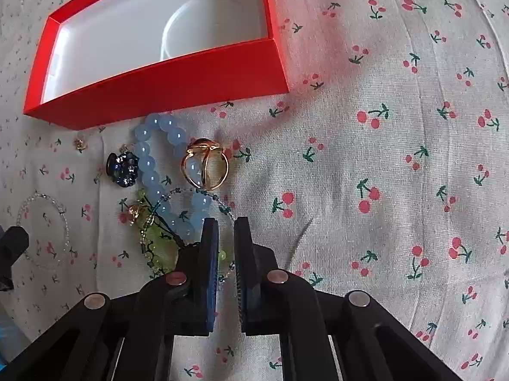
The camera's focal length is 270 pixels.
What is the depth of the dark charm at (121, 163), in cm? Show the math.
True size ≈ 2.3 cm
Endpoints: (121, 186), (122, 152)
Apparent size = √((122 − 121)² + (186 − 152)²) = 34 px
Depth = focal length × true size ÷ apparent size = 270 × 2.3 ÷ 34 = 18.3 cm
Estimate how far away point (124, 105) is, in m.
0.158
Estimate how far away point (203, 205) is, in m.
0.157
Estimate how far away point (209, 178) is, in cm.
15.7
